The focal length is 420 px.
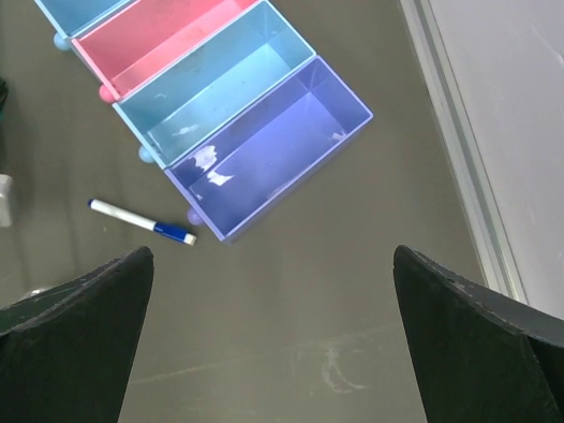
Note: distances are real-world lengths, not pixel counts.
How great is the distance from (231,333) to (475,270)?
0.242 m

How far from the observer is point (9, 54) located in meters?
0.442

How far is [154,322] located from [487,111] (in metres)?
0.397

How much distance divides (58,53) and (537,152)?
0.492 meters

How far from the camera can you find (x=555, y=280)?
39.2 cm

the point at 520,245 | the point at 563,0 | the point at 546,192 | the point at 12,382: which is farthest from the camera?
the point at 520,245

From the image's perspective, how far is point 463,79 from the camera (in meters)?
0.466

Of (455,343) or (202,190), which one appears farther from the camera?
(202,190)

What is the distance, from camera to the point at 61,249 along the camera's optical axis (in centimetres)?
40.5

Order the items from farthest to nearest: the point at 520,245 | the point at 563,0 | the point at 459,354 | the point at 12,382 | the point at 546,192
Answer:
1. the point at 520,245
2. the point at 546,192
3. the point at 563,0
4. the point at 459,354
5. the point at 12,382

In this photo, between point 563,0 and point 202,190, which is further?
point 202,190

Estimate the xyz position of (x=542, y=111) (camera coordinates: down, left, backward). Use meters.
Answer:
(-0.087, -0.225, -0.357)

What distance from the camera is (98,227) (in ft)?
1.344

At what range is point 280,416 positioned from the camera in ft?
1.252

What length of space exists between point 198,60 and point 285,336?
0.268 metres

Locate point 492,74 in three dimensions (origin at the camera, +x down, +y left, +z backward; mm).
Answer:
(-137, -212, -414)

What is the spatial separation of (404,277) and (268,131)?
0.309m

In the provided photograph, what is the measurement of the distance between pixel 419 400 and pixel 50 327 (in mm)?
378

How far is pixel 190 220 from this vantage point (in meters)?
0.375

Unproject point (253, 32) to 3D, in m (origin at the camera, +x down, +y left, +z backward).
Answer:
(-0.176, 0.028, -0.407)

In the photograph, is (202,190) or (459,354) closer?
(459,354)

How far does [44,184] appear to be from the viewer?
0.417m

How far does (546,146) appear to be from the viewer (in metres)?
0.363
